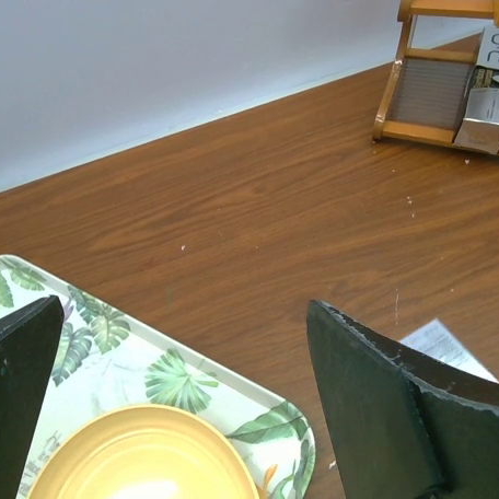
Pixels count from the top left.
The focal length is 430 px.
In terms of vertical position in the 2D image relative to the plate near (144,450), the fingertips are further up.
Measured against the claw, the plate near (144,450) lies left.
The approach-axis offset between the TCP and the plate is 3.0 cm.
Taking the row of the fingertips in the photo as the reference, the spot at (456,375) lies below it.
